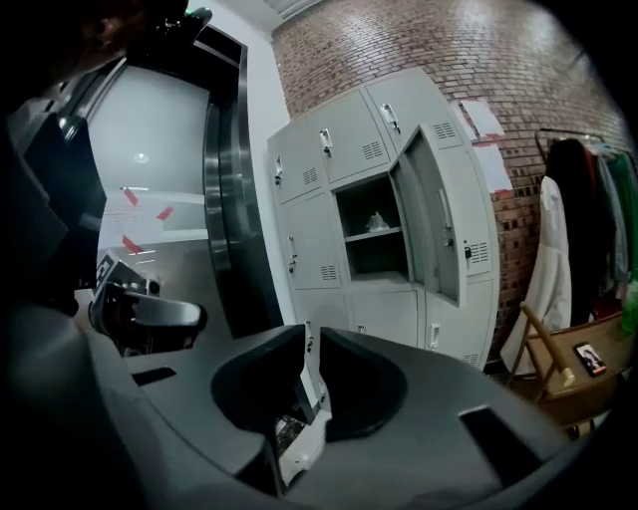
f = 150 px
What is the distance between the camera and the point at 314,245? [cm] 68.9
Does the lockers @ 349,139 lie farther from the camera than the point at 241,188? no
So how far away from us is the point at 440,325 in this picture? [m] 0.451
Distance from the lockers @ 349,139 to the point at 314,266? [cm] 58.4
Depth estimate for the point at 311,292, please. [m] 0.730
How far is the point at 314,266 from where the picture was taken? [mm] 702
